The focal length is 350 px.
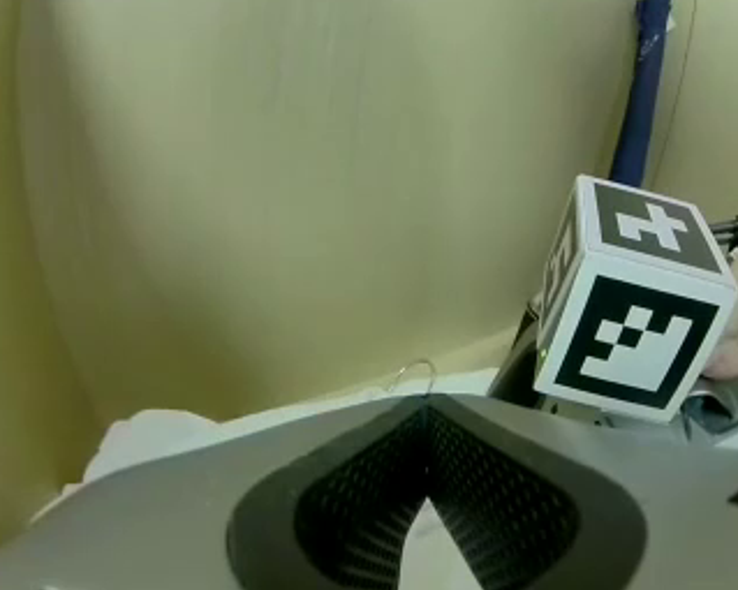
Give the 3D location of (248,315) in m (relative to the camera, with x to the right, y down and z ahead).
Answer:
(-0.135, 0.025, 0.397)

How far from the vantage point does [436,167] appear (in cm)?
40.1

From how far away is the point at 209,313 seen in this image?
1.226 ft

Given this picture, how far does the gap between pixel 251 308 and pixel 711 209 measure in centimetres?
78.3

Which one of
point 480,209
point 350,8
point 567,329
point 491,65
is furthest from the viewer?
point 480,209

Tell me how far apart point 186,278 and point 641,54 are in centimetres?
78.2

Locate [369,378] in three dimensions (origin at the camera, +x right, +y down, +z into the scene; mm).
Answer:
(-1, 127, 539)

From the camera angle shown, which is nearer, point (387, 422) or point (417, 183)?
point (387, 422)

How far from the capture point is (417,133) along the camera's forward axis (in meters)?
0.37

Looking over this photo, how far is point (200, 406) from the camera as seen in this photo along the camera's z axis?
428 millimetres

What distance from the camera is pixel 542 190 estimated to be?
19.79 inches

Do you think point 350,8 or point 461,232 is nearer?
point 350,8

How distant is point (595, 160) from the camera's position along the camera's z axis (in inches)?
20.76

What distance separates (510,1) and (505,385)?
44.0 centimetres

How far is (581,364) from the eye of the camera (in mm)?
128

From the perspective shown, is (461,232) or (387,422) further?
(461,232)

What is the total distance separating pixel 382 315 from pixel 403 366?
11.7cm

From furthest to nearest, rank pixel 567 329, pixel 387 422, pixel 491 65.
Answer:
pixel 491 65, pixel 567 329, pixel 387 422

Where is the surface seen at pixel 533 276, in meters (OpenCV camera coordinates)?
(0.299, -0.027, 0.597)

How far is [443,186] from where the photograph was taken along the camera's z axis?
16.49 inches

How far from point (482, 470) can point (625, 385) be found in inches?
3.37

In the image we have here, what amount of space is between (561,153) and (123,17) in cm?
58.8

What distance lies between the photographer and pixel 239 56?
254 millimetres
